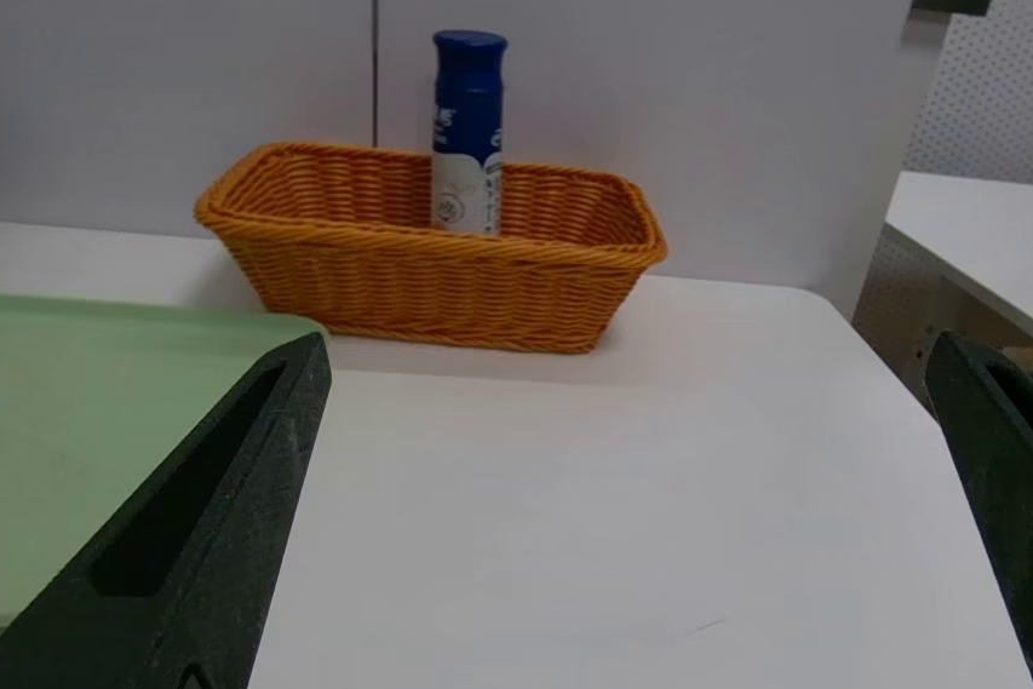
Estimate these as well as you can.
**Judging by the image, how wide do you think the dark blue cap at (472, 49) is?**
The true width of the dark blue cap at (472, 49) is 4.0 centimetres.

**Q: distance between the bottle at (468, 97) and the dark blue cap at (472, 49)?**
In the real scene, the bottle at (468, 97) and the dark blue cap at (472, 49) are separated by 3.1 centimetres, point to point.

